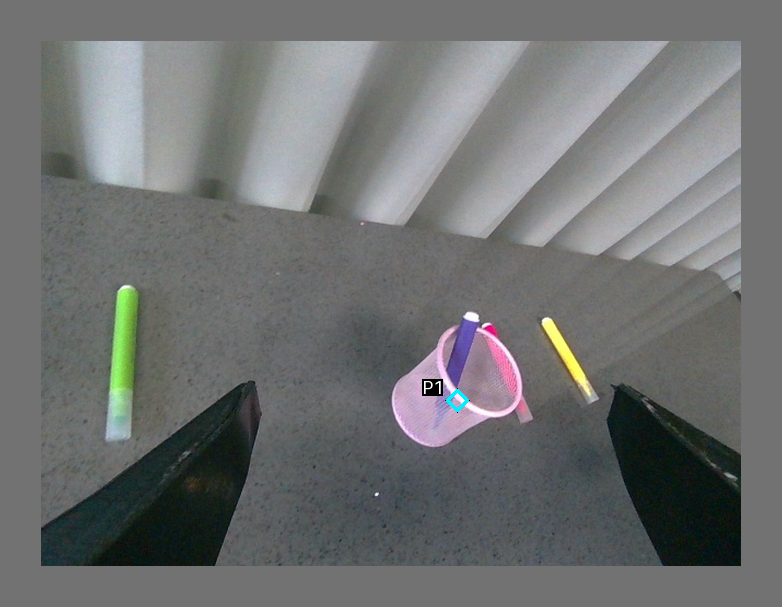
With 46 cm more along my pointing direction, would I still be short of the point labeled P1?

No

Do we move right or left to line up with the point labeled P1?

right

